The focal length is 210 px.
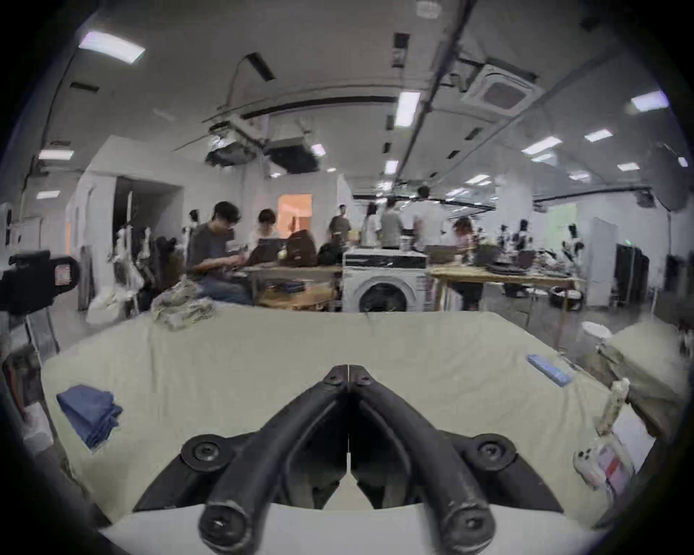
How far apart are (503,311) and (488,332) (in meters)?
2.51

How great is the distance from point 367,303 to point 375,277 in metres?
0.21

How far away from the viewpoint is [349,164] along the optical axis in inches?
302.68

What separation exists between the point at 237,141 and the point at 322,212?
3.33 metres

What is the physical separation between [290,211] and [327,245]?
524.9 cm

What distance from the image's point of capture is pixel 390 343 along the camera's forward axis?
0.71 m

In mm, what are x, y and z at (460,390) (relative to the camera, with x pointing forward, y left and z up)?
(427, -293, -290)

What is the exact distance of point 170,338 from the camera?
1.956ft

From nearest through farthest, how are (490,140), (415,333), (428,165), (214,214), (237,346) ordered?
(237,346) → (415,333) → (214,214) → (490,140) → (428,165)

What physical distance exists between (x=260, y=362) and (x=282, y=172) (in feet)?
22.20

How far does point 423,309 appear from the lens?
1405mm

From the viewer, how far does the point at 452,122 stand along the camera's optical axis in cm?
508.1

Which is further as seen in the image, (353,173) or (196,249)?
(353,173)

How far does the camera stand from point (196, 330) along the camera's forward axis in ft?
2.31

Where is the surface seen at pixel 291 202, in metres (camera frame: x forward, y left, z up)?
(6.153, 1.775, 2.396)

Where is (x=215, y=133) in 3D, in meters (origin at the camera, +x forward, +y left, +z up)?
(3.731, 3.385, 3.718)

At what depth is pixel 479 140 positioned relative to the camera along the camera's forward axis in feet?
18.62

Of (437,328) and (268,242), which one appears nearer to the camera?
(437,328)

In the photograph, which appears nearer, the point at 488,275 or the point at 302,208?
the point at 488,275

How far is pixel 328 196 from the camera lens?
239.62 inches

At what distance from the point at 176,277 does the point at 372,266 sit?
465.8cm

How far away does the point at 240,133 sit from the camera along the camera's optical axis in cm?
369.0

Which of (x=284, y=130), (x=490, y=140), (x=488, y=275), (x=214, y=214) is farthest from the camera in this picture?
(x=284, y=130)
